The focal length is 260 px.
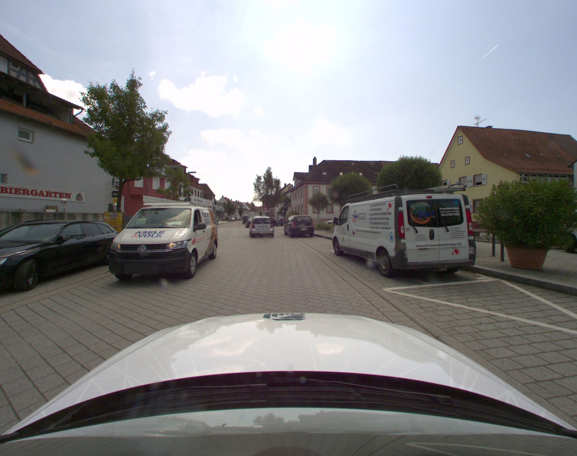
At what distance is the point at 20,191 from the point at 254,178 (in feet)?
105

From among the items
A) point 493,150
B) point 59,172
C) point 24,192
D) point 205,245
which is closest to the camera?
point 205,245

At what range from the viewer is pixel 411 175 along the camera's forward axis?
11764 millimetres

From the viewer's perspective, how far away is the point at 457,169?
32.3 m

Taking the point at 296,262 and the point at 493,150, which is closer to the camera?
the point at 296,262

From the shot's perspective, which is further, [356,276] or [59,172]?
[59,172]

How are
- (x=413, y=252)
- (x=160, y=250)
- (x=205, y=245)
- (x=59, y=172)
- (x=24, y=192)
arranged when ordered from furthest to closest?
(x=59, y=172), (x=24, y=192), (x=205, y=245), (x=160, y=250), (x=413, y=252)

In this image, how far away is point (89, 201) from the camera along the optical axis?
19.7m

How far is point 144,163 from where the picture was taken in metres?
9.83

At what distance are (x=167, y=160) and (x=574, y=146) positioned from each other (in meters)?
47.8

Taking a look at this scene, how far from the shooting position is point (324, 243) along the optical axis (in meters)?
13.8

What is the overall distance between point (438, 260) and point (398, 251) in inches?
36.3

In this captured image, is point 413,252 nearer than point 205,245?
Yes

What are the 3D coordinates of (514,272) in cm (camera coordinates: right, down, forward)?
(493, 95, 578)

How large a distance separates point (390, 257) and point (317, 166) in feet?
133

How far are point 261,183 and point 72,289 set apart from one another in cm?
3947

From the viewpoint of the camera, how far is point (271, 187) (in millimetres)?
43016

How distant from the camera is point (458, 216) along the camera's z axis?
19.7 ft

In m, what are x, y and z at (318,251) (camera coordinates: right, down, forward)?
(1.30, 0.97, 11.02)

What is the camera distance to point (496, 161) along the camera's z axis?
27.4 meters

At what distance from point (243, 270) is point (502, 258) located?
748 cm

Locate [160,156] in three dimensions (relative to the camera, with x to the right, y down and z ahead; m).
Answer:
(-5.43, -3.01, 10.54)

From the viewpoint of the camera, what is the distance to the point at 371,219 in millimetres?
6795
